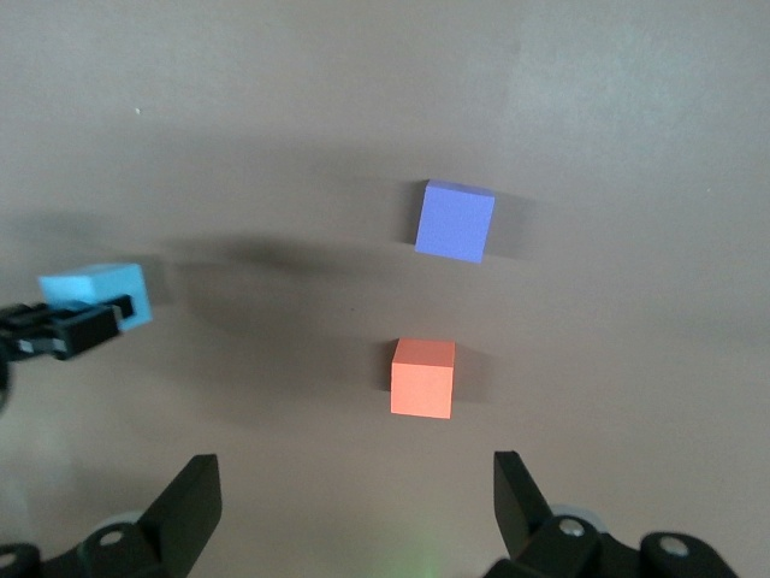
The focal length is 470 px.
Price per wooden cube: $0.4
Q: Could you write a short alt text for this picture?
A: Three colourful blocks on a plain grey surface, with black robotic parts reaching in from the edges.
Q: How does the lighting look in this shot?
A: Dim and uneven, with soft shadows
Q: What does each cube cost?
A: $0.4
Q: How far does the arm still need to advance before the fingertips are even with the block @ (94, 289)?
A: 27.4 cm
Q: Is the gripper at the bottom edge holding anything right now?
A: No, nothing
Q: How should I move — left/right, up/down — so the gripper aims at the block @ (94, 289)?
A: Left by 26.0 cm, then up by 3.0 cm
